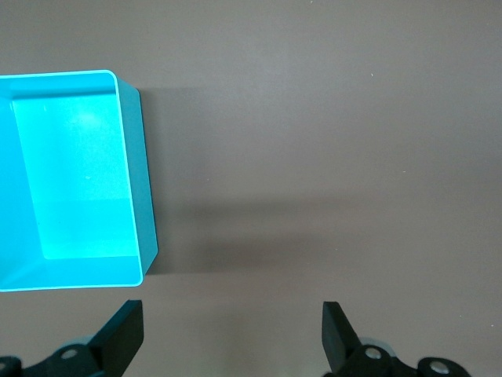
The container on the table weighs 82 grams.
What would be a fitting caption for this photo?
An empty container beside a robot gripper
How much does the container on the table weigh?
The container weighs 82 grams.
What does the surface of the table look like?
It is a plain, smooth grey-brown surface with soft shadows and a few tiny pale specks.
Estimate the distance from the fingertips to the turquoise rectangular tub at pixel [134, 157]. [m] Answer in a sentence.
Right now, the turquoise rectangular tub at pixel [134, 157] is 0.372 m from the gripper tips.
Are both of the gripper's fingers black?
Yes, both are black.
